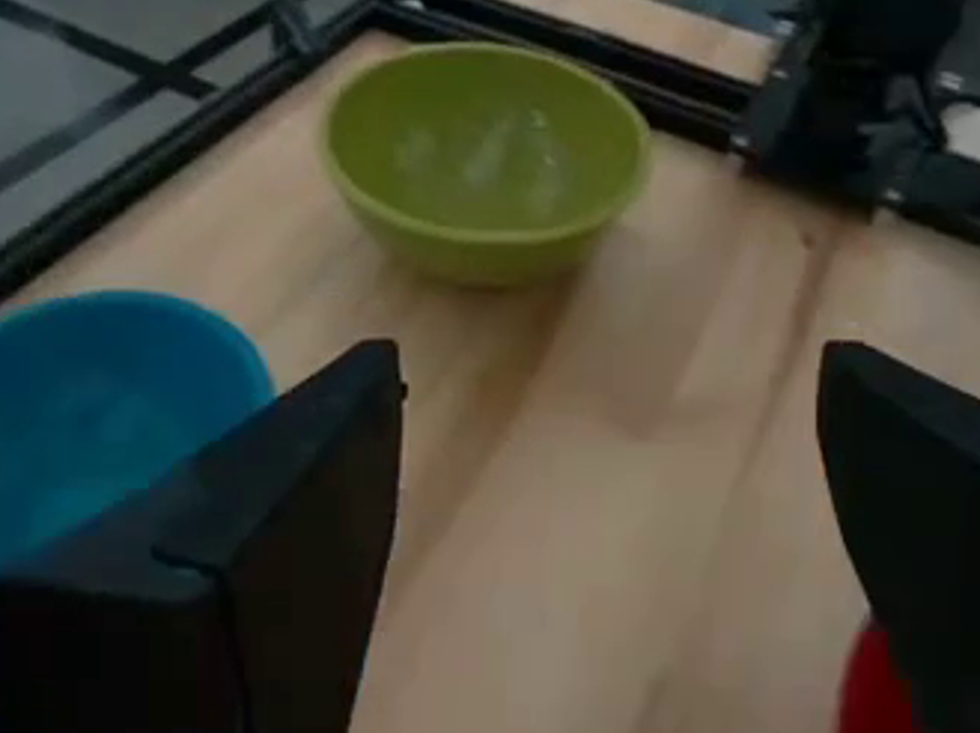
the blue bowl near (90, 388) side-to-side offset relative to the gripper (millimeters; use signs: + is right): -216
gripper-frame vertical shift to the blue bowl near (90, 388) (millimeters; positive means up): -166
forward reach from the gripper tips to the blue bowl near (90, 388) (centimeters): 29.1
